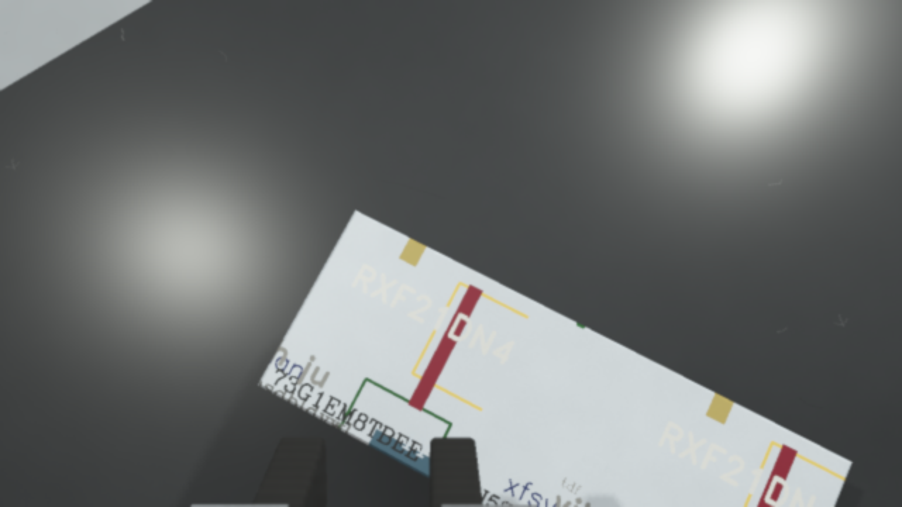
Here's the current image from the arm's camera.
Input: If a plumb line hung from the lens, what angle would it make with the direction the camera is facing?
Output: 11 degrees.
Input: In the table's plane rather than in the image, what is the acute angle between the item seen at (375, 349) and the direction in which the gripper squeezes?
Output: 27 degrees.
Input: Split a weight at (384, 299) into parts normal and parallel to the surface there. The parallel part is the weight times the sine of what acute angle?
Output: 0 degrees.
